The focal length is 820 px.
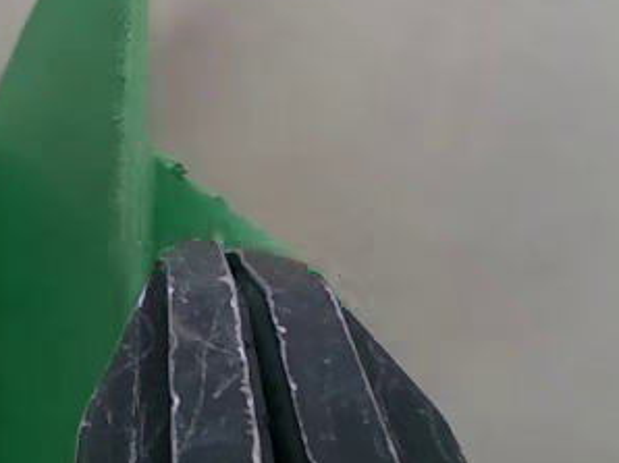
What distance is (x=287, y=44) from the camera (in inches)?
6.67

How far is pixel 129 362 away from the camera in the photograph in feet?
0.230

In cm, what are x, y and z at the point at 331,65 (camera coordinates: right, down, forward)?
(0.4, -3.5, 17.1)

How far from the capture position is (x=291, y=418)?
65 millimetres

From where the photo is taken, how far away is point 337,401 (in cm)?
6.7

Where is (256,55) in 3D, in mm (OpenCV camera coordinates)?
(-11, -36, 166)

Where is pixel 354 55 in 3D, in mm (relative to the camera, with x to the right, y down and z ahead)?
(9, -37, 174)

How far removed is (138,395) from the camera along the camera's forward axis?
6.7 cm

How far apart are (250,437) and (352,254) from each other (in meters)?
0.094

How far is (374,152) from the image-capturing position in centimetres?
16.6

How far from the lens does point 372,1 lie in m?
0.181

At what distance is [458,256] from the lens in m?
0.162

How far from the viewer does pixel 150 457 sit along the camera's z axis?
6.1 centimetres
